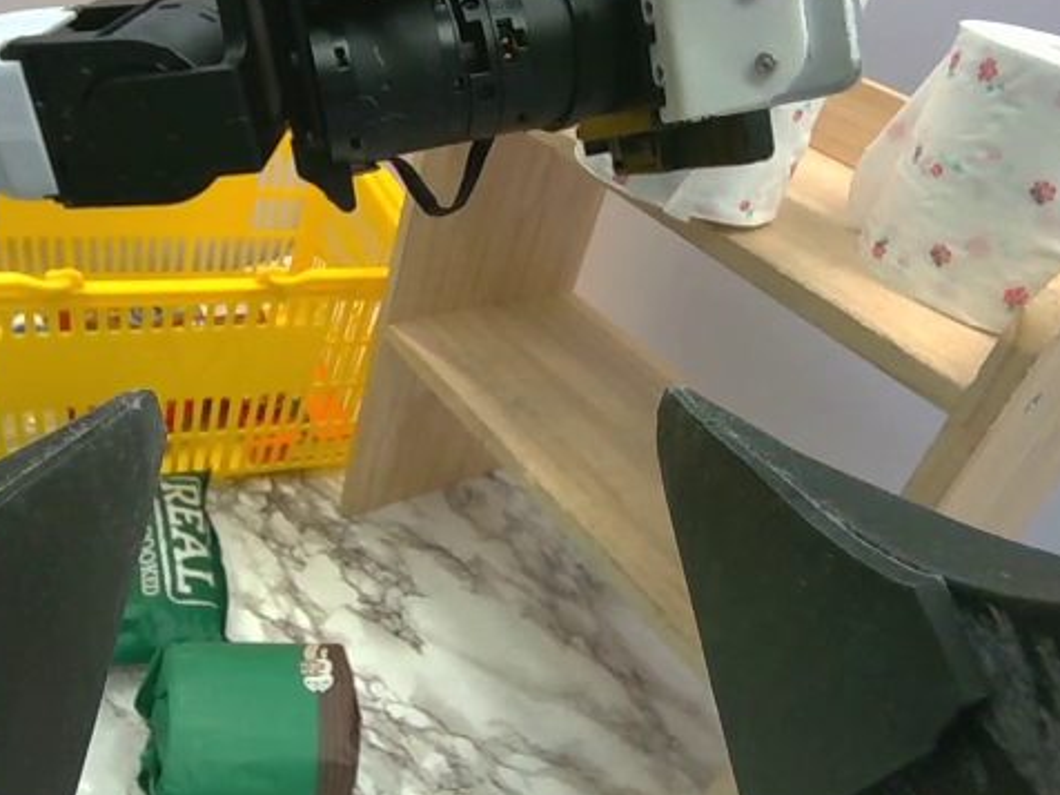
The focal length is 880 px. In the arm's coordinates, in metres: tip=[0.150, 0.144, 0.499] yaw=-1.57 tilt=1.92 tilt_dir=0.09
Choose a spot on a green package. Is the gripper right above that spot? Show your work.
Green package: pixel (252, 744)
Spot straight below the gripper: below the picture
Offset right in the picture: about -0.020 m
Offset up in the picture: about 0.182 m
Picture right, in the arm's axes = (cos(yaw), sin(yaw)) = (cos(-1.57), sin(-1.57)) = (0.001, -1.000)
Picture up, in the arm's axes = (-sin(yaw), cos(yaw)) = (1.000, 0.001)
Move = offset right * picture right + offset up * picture up = -0.020 * (0.001, -1.000) + 0.182 * (1.000, 0.001) = (0.182, 0.020) m
Goal = tip + move = (0.150, 0.144) + (0.182, 0.020) = (0.332, 0.164) m
Length of the move = sqrt(0.182^2 + 0.020^2) = 0.183 m
Lined up (within 0.02 m)? 0.183 >= 0.02, so no
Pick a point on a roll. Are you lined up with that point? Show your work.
Roll: pixel (1005, 177)
Spot straight below the gripper: below the picture
Offset right in the picture: about 0.248 m
Offset up in the picture: about 0.222 m
Picture right, in the arm's axes = (cos(yaw), sin(yaw)) = (cos(-1.57), sin(-1.57)) = (0.001, -1.000)
Picture up, in the arm's axes = (-sin(yaw), cos(yaw)) = (1.000, 0.001)
Move = offset right * picture right + offset up * picture up = 0.248 * (0.001, -1.000) + 0.222 * (1.000, 0.001) = (0.222, -0.248) m
Goal = tip + move = (0.150, 0.144) + (0.222, -0.248) = (0.372, -0.104) m
Length of the move = sqrt(0.222^2 + (-0.248)^2) = 0.333 m
Lined up (within 0.02 m)? 0.333 >= 0.02, so no
